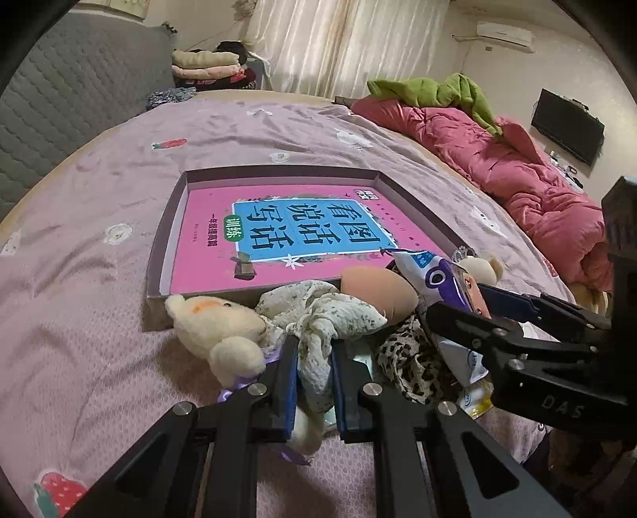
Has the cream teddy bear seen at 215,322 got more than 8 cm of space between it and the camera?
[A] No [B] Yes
B
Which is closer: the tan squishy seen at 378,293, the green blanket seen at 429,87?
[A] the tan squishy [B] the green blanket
A
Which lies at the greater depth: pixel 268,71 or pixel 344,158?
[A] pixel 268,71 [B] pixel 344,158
A
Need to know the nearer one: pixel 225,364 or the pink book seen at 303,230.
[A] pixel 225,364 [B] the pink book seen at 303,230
A
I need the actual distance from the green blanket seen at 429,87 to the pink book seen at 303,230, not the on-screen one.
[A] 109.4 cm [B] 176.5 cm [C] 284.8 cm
A
